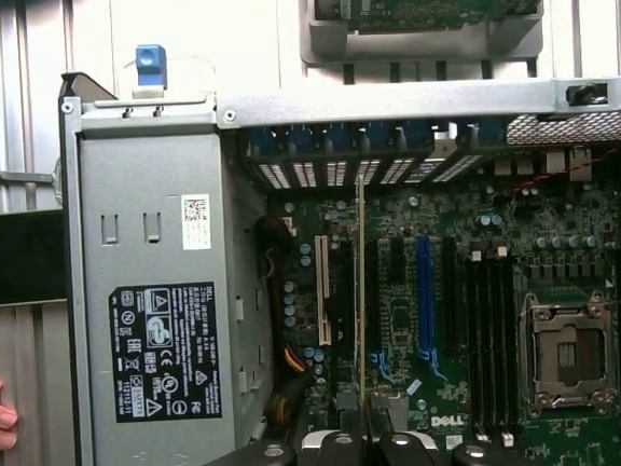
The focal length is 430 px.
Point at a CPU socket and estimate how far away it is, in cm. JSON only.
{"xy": [567, 360], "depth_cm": 34.2}
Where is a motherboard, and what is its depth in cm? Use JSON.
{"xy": [520, 296], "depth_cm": 34.4}
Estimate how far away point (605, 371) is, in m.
0.341
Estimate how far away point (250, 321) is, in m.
0.260
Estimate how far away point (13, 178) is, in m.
0.352
